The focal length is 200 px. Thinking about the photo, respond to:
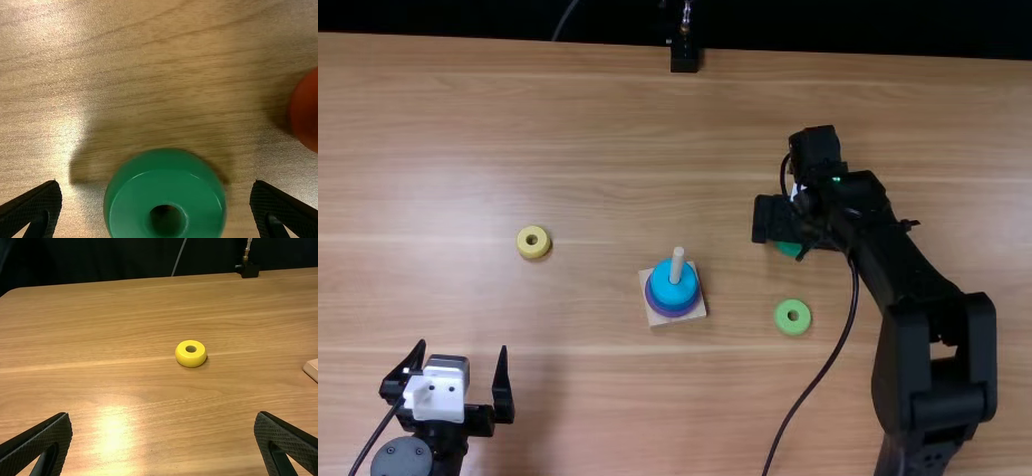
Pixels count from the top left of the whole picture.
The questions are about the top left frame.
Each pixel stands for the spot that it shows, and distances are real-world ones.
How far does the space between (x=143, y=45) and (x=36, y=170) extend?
0.277ft

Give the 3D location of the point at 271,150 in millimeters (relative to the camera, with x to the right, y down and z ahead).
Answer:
(57, 16, 100)

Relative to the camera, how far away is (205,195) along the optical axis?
0.272 ft

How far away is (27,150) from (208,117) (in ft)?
0.305

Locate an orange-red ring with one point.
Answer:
(305,110)

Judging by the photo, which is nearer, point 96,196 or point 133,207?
point 133,207

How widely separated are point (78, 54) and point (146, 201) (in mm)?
73

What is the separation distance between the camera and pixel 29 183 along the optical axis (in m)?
0.104

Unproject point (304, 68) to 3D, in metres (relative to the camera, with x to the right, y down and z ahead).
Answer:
(0.067, -0.023, 0.092)

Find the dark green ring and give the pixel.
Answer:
(196, 210)

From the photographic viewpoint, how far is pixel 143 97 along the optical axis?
0.094 meters

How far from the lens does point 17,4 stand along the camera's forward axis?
0.282ft

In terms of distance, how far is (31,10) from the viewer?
0.283ft

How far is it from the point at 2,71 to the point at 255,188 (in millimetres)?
131

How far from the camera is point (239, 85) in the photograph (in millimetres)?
93

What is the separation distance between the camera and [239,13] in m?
0.087

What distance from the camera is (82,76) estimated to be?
0.303ft
